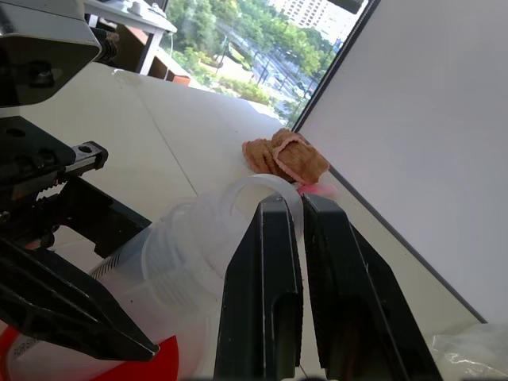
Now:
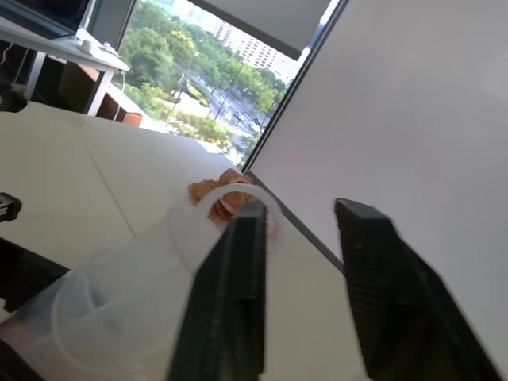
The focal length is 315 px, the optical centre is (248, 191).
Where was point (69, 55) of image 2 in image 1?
[120, 18]
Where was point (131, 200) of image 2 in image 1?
[190, 156]
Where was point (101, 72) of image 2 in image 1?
[151, 34]
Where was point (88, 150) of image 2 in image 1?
[147, 108]
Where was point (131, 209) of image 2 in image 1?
[191, 164]
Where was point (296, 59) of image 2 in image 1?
[353, 11]
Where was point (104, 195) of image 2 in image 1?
[165, 150]
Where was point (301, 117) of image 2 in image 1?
[355, 76]
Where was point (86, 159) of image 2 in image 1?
[146, 117]
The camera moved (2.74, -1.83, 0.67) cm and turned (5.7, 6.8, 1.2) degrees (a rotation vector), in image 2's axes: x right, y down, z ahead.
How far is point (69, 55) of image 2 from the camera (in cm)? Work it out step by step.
Same point in image 1: (120, 18)
Lens distortion: small
With the camera's turn undone = (120, 18) rotated by (-5.7, -6.8, -1.2) degrees = (78, 51)
Parallax in x = 78 − 69 = 9 px, too small to triangulate
Depth ≈ 96.8 cm
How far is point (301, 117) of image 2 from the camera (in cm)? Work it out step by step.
Same point in image 1: (355, 76)
Lens distortion: small
With the camera's turn undone = (355, 76) rotated by (-5.7, -6.8, -1.2) degrees = (310, 112)
Parallax in x = 310 − 301 = 9 px, too small to triangulate
Depth ≈ 80.2 cm
